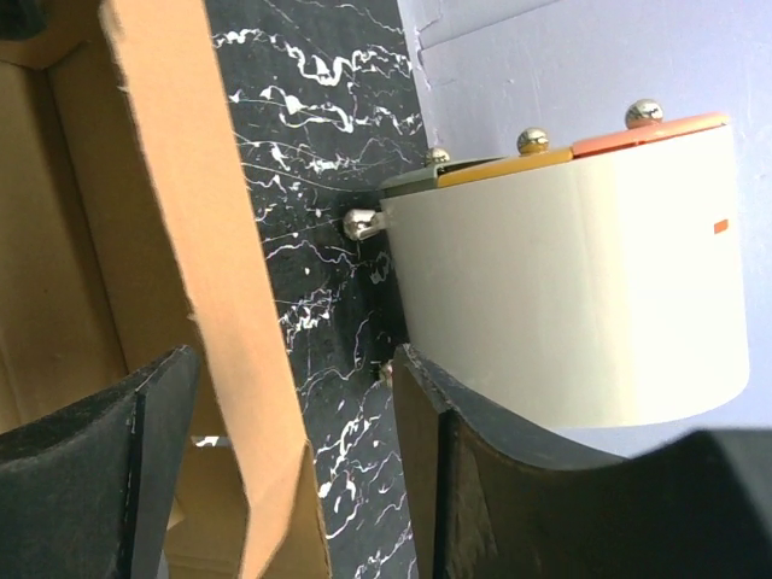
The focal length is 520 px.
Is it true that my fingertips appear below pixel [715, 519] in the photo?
no
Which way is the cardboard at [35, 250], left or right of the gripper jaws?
left
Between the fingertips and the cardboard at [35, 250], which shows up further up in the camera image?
the cardboard at [35, 250]
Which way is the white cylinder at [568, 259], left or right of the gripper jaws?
right
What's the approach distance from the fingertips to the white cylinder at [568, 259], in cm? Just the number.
12.4
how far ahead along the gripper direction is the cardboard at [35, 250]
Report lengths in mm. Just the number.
71
